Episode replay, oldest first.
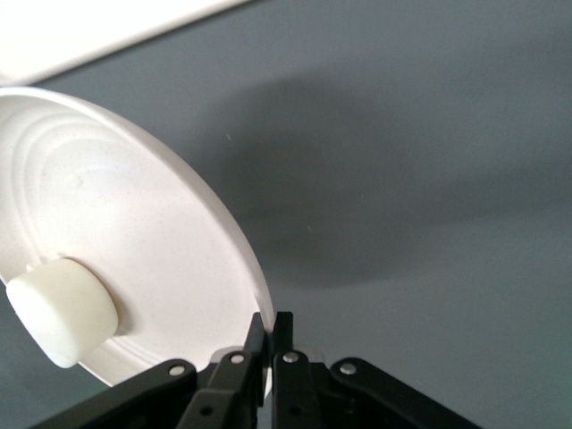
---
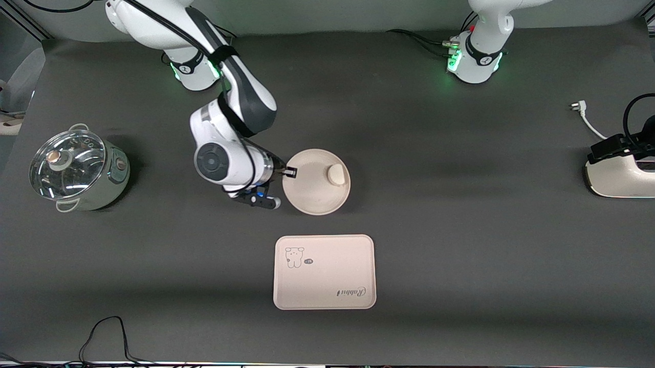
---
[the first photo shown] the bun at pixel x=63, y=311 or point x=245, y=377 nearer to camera point x=245, y=377
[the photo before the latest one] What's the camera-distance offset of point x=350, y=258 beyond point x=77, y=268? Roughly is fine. approx. 15 cm
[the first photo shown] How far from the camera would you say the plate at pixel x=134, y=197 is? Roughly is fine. approx. 16 cm
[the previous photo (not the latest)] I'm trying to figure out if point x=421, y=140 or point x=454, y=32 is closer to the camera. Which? point x=454, y=32
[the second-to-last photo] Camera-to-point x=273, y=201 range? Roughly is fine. approx. 32 cm
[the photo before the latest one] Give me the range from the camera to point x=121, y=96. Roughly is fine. approx. 29 cm
